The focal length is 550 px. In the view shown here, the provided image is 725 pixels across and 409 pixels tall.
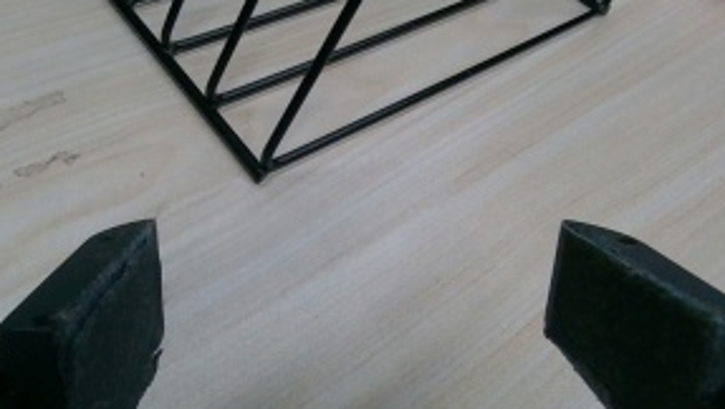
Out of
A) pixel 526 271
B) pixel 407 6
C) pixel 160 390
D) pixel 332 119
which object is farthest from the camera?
pixel 407 6

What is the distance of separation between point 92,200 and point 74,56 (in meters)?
0.064

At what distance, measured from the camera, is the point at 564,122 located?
21.8 cm

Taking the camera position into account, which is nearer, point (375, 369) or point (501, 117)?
point (375, 369)

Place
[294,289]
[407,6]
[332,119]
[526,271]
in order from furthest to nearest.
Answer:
[407,6] → [332,119] → [526,271] → [294,289]

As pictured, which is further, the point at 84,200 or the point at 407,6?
the point at 407,6

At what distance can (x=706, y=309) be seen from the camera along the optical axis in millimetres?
70

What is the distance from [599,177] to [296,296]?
0.394 ft

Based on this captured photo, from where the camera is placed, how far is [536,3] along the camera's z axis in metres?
0.263

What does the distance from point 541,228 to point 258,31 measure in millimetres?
128

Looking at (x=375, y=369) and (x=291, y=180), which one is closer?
(x=375, y=369)

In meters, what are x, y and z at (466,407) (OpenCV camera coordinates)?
(0.026, 0.053, 0.144)

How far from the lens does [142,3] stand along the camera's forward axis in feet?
0.689

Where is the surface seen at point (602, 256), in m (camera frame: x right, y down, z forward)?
(0.036, 0.008, 0.086)

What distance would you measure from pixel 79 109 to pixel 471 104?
0.140 meters

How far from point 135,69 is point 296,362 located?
12.0 cm

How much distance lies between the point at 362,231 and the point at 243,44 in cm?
9.1

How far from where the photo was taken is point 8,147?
0.523ft

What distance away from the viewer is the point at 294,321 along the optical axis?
0.148 meters

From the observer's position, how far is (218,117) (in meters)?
0.180

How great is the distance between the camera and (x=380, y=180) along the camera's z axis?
182 millimetres

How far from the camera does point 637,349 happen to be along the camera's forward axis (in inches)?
3.10

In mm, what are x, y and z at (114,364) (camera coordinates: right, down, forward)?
(-35, 23, 74)
